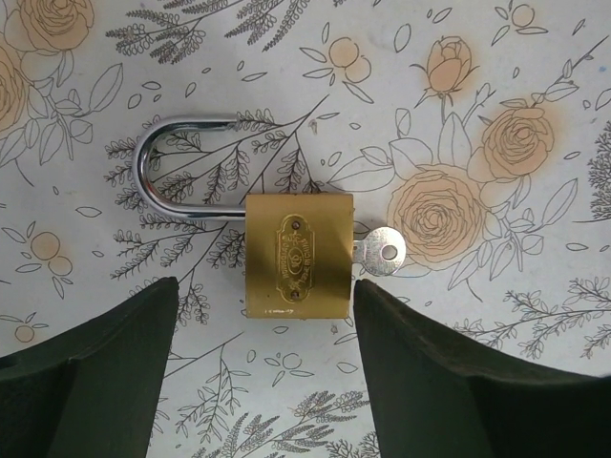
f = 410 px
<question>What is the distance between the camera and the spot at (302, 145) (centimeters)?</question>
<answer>~15.6 centimetres.</answer>
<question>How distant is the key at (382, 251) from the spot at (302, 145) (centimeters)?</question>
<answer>~5.3 centimetres.</answer>
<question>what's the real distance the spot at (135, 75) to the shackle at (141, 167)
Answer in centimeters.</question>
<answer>~3.3 centimetres.</answer>
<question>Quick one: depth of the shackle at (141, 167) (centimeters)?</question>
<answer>~15.2 centimetres.</answer>
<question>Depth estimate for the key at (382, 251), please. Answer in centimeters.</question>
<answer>~16.8 centimetres.</answer>
